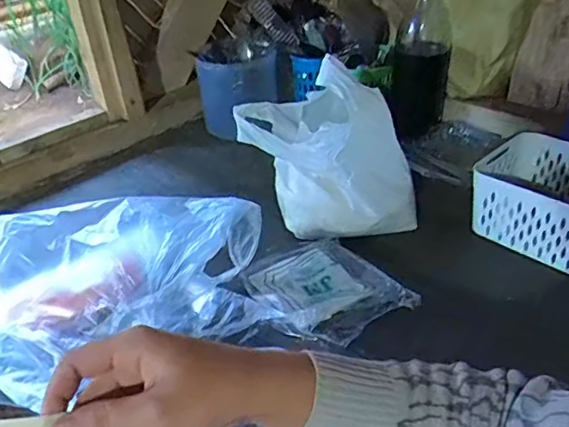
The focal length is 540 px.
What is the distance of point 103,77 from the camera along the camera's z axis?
89.7 centimetres

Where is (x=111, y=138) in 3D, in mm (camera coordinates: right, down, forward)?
(-298, -129, 934)

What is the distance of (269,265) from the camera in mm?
644

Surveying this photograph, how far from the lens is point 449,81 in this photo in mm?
943

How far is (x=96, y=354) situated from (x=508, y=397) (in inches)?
10.79

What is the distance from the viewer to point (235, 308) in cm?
58.3

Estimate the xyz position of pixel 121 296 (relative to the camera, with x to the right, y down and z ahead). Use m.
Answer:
(-0.165, 0.084, 0.550)

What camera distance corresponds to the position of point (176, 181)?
33.65 inches

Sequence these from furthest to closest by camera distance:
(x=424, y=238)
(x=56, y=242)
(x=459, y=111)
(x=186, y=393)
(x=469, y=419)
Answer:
1. (x=459, y=111)
2. (x=424, y=238)
3. (x=56, y=242)
4. (x=469, y=419)
5. (x=186, y=393)

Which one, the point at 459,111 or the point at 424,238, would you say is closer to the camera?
the point at 424,238

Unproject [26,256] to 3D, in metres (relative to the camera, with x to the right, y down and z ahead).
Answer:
(-0.271, 0.046, 0.571)

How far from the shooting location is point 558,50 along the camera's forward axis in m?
0.85

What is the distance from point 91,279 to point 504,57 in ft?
2.49

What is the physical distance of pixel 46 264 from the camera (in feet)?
1.88

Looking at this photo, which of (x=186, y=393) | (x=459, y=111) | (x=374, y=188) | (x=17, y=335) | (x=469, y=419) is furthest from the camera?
(x=459, y=111)

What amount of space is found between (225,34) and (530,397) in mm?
952

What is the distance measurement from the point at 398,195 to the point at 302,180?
4.84 inches

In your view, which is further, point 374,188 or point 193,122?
point 193,122

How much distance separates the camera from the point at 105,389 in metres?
0.31

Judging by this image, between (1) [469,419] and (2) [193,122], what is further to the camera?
(2) [193,122]

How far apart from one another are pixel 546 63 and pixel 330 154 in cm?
46.1

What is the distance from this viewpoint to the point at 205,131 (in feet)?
3.24

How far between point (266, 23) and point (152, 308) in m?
0.58
